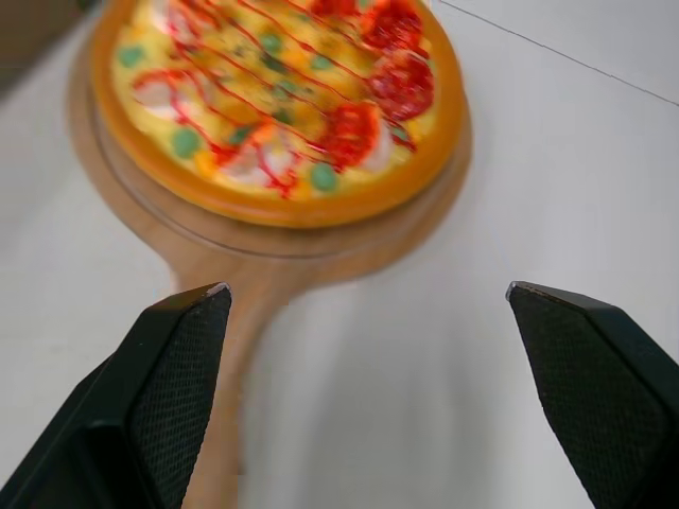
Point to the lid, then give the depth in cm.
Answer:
I can't see the lid here.
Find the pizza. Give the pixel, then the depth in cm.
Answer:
(281, 100), 17.7 cm
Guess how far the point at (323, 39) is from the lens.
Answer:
19.2 cm
